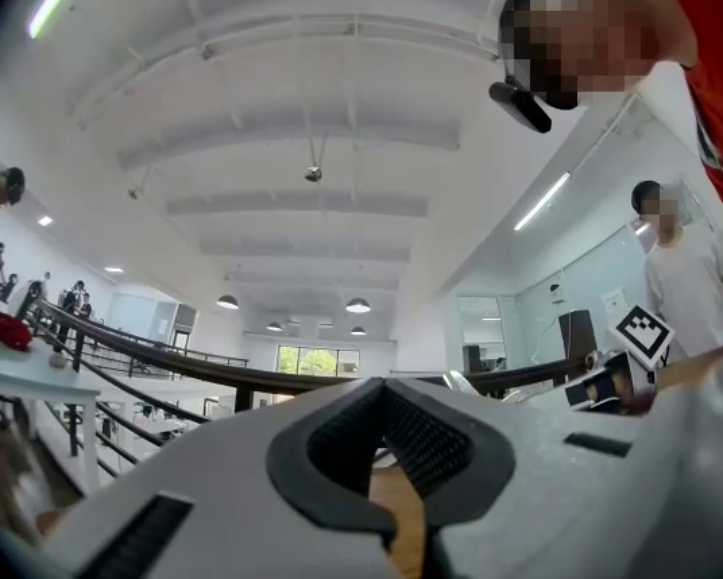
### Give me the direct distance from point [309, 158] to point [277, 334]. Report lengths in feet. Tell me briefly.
Roughly 21.3 feet.

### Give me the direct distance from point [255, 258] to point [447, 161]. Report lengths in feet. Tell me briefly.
Roughly 15.6 feet.

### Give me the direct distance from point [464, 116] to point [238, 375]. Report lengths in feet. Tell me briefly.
Roughly 10.3 feet.

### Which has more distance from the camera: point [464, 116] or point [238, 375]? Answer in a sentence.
Point [464, 116] is further away.

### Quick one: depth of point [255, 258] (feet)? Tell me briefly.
Somewhere near 16.1 feet.

